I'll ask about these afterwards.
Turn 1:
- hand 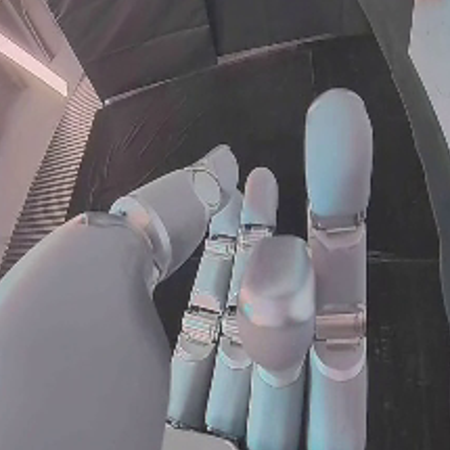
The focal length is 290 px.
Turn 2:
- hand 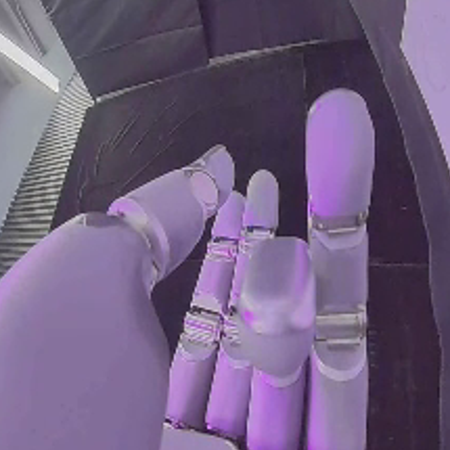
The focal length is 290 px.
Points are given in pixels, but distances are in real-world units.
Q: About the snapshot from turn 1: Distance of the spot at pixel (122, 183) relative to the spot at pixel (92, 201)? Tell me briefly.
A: Around 15 cm.
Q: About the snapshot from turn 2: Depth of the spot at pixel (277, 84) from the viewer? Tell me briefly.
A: I'd say 110 cm.
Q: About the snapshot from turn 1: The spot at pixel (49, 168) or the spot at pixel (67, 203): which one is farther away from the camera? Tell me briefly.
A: The spot at pixel (49, 168), by depth.
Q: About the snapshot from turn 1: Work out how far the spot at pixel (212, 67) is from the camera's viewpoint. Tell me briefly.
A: Close to 127 cm.
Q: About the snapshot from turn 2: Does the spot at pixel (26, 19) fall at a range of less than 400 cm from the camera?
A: yes
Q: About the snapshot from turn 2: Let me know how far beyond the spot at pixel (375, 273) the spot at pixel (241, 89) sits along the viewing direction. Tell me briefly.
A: 37 cm.
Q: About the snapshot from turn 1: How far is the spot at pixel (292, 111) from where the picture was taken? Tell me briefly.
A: 102 cm or so.
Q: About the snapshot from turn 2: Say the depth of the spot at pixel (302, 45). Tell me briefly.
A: 117 cm or so.
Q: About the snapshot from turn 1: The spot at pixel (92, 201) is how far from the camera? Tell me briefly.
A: Roughly 111 cm.
